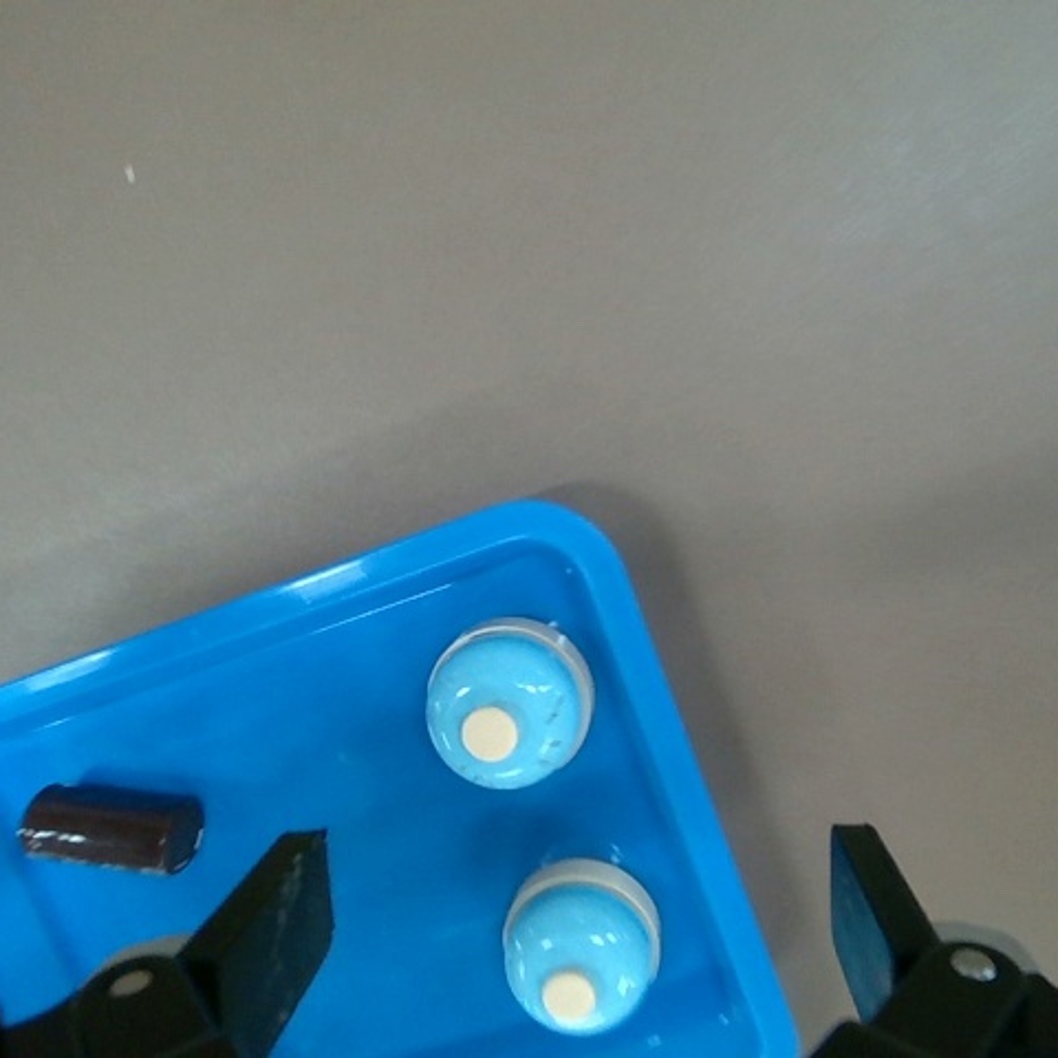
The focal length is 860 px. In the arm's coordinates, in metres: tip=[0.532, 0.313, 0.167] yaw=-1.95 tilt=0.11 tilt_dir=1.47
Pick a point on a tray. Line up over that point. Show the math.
Tray: at (274, 706)
Where the gripper would land: (644, 641)
Error right in the image ≈ -0.155 m
Error up in the image ≈ -0.037 m
Image right, in the arm's axes = (cos(yaw), sin(yaw)) = (cos(-1.95), sin(-1.95)) = (-0.370, -0.929)
Image up, in the arm's axes = (-sin(yaw), cos(yaw)) = (0.929, -0.370)
Move = error right · image right + error up · image up = -0.155 · (-0.370, -0.929) + (-0.037) · (0.929, -0.370) = (0.023, 0.158) m
Goal = tip + move = (0.532, 0.313) + (0.023, 0.158) = (0.555, 0.471) m
Distance to move = √(0.023² + 0.158²) = 0.160 m
Lined up before moving (within 0.02 m)? 0.160 ≥ 0.02, so no
